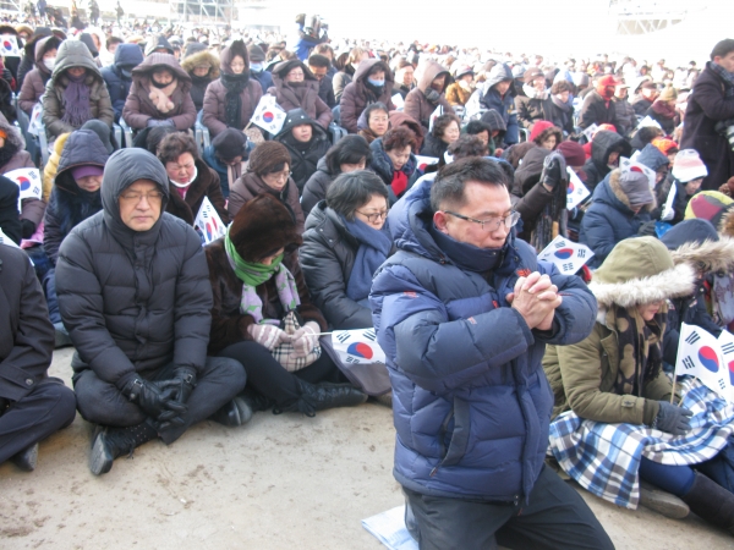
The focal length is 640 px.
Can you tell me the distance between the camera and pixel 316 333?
12.6ft

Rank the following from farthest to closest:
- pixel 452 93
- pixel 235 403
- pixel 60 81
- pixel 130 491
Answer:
pixel 452 93 > pixel 60 81 > pixel 235 403 > pixel 130 491

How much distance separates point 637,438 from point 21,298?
3.03 metres

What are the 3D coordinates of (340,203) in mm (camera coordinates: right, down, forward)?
(-171, -466, 4176)

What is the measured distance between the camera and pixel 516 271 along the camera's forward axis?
2.32m

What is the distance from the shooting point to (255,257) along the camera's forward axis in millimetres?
3623

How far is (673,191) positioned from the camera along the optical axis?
6727 mm

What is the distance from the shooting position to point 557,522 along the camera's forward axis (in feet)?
7.89

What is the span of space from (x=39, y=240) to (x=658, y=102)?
10.6 m

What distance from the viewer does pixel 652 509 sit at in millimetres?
3092

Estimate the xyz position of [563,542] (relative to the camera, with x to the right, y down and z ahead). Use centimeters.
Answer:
(73, 100, 240)

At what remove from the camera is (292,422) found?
3639 mm

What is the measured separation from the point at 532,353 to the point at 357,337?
140cm

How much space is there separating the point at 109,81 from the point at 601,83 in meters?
7.84

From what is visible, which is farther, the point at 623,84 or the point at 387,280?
the point at 623,84

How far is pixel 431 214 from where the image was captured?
238 centimetres

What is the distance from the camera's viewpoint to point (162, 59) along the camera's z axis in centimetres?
721

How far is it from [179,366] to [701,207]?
4586mm

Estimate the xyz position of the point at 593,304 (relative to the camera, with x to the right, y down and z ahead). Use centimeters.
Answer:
(85, 11, 240)

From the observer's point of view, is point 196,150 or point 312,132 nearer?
point 196,150

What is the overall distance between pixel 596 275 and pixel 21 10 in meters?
41.7

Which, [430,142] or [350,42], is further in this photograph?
[350,42]

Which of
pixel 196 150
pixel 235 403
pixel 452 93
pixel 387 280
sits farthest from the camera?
pixel 452 93
